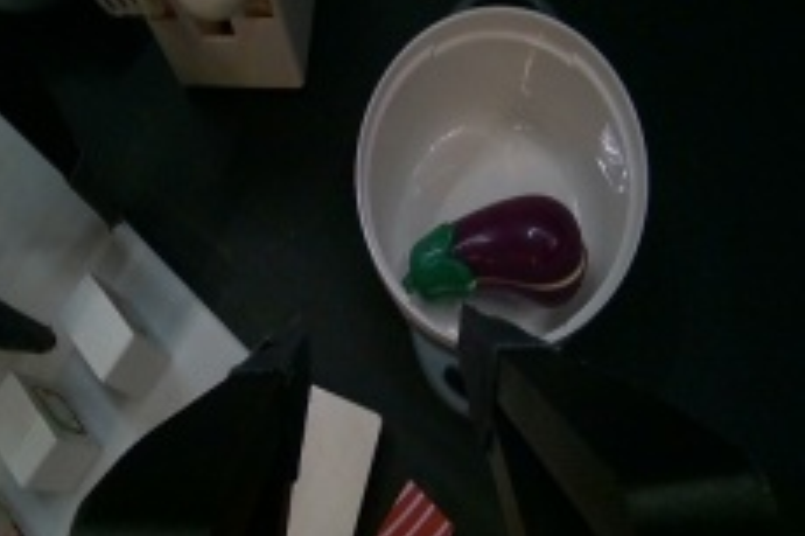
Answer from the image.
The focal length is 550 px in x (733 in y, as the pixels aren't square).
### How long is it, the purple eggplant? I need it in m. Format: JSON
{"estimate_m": 0.070}

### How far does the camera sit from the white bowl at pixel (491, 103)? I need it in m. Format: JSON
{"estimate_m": 0.262}

